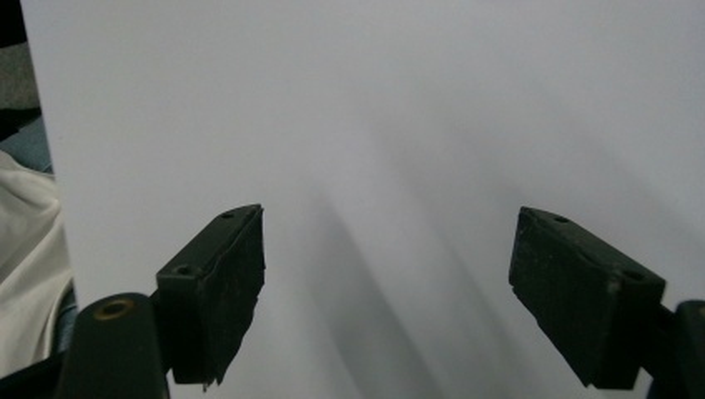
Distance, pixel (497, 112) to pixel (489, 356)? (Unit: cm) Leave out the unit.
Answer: 9.2
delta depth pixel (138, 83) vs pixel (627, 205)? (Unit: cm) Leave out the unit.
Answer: 6.4
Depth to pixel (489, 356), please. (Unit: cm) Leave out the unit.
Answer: 11.4
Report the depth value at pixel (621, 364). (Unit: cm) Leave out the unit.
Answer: 6.4
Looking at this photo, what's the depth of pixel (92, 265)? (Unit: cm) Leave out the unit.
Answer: 15.1
